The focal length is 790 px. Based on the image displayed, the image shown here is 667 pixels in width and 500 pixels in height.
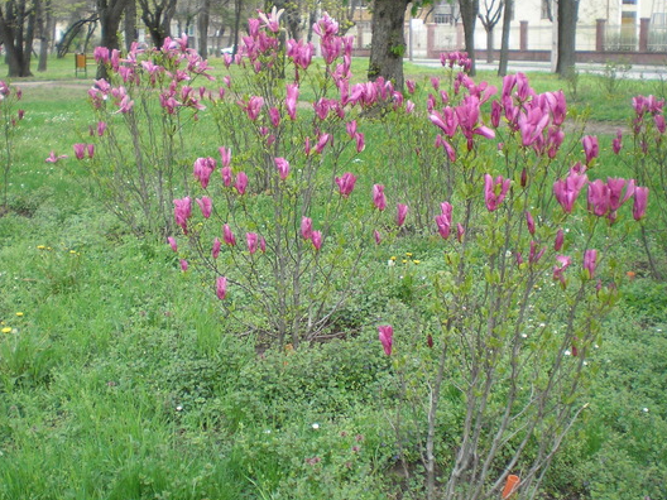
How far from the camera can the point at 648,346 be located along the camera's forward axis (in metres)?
3.80

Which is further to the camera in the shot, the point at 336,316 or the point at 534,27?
the point at 534,27

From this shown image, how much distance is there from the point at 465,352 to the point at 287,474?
751 mm

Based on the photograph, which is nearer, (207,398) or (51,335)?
(207,398)

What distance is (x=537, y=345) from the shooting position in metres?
2.37

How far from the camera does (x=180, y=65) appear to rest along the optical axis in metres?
5.13

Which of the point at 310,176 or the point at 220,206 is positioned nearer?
the point at 310,176

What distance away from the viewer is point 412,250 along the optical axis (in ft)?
17.5

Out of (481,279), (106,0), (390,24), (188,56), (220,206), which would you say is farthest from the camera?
(106,0)

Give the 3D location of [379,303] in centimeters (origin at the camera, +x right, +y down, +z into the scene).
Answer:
(25, 29, 432)

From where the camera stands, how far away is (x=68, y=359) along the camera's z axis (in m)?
3.74

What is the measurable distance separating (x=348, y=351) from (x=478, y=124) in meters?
1.60

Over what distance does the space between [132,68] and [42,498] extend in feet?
12.6

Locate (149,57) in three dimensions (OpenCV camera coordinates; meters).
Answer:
(-1.24, -1.31, 5.23)

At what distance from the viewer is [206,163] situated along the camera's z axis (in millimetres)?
3365

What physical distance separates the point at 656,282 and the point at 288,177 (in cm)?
254

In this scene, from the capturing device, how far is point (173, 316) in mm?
4146

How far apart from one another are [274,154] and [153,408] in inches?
49.3

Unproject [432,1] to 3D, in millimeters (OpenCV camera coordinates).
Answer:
(1273, -3189, 10067)

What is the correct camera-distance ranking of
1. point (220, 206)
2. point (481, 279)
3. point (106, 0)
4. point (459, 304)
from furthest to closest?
point (106, 0)
point (220, 206)
point (481, 279)
point (459, 304)

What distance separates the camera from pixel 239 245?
4.76 m

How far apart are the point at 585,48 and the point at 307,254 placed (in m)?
41.1

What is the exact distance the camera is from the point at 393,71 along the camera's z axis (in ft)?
32.8
